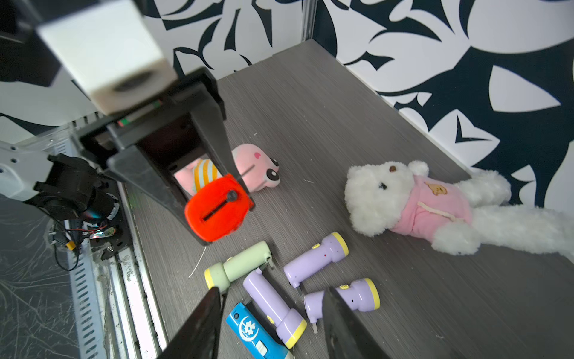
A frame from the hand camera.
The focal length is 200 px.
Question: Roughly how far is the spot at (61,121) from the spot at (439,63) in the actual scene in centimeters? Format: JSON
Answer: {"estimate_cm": 98.3}

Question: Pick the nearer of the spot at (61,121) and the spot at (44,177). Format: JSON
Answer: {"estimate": "spot at (44,177)"}

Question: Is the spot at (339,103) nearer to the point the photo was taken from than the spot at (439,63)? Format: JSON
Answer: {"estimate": false}

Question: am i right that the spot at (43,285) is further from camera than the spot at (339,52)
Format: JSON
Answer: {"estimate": false}

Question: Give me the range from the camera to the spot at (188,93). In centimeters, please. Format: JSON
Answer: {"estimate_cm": 14.7}

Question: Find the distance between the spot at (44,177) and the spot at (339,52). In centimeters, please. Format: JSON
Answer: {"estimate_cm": 78.5}

